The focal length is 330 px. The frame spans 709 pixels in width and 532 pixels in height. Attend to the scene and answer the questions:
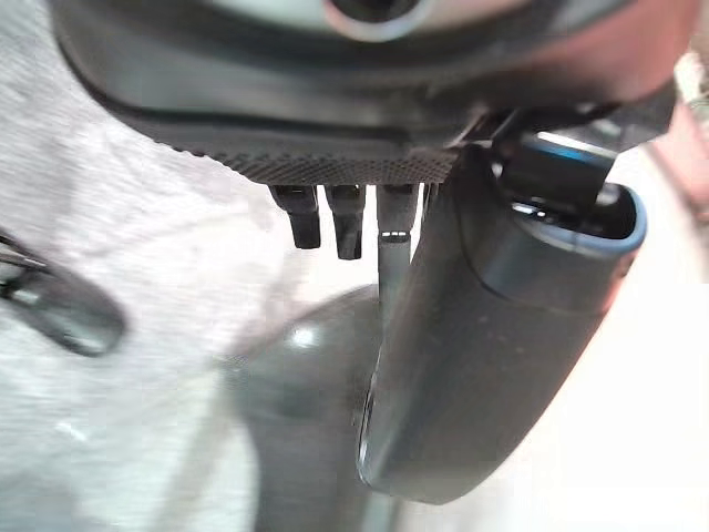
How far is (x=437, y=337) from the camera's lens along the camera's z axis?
63mm

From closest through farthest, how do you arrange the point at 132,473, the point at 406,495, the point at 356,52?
the point at 356,52 → the point at 406,495 → the point at 132,473

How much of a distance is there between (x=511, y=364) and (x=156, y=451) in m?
0.155

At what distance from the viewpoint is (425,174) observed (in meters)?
0.073

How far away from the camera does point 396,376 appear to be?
74mm

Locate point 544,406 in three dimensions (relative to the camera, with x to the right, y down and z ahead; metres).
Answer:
(0.035, 0.025, 0.067)

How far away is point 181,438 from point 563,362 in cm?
16.0

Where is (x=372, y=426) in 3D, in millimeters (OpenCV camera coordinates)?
(1, 37, 88)

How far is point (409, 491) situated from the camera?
0.093 meters

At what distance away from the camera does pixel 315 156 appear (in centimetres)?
6.2

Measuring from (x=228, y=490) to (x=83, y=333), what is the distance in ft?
0.315

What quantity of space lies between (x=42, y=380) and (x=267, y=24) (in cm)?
17.3

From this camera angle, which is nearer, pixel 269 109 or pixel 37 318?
pixel 269 109

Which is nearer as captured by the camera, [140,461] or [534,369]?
[534,369]

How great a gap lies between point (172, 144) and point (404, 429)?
74 millimetres

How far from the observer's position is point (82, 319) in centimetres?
15.1

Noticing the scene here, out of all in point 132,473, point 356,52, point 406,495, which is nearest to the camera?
point 356,52

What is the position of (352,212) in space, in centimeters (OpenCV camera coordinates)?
(-0.7, -2.9, 13.7)

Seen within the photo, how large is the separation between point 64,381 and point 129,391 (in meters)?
0.024

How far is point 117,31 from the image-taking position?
0.140ft

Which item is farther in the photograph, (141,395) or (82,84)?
(141,395)

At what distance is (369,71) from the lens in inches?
1.72

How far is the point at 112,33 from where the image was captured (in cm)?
4.3
